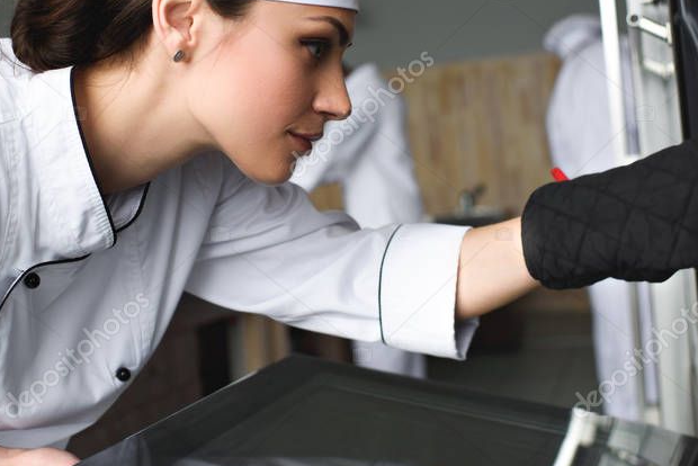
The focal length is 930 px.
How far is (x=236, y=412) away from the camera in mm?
842

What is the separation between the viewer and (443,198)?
21.7ft

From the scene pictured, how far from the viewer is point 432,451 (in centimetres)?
76

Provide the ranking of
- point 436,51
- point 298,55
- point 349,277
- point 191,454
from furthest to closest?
point 436,51 > point 349,277 > point 298,55 > point 191,454

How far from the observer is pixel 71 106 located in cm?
87

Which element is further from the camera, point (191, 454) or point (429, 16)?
point (429, 16)

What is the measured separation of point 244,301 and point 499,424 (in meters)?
0.41

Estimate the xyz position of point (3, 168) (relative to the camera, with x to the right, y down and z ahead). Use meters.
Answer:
(-0.31, -0.06, 0.83)

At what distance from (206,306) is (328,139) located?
0.67 m

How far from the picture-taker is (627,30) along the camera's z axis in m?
1.51

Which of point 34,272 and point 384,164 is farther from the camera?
point 384,164

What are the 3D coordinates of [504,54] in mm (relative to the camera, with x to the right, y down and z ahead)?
(1138, -1306, 6796)

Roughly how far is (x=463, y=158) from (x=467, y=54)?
36.1 inches

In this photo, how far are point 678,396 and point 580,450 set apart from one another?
1129mm

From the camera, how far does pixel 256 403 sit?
0.87m

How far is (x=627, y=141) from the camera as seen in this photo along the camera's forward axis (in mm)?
1548

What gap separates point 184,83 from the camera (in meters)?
0.93

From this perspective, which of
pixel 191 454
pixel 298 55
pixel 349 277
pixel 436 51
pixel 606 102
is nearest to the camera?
pixel 191 454

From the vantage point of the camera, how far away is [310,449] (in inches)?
30.0

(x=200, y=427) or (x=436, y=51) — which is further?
(x=436, y=51)

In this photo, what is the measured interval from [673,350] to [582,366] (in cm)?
291

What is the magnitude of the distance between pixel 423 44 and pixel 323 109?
636cm

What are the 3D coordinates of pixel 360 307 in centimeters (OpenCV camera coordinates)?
(1, 8, 103)
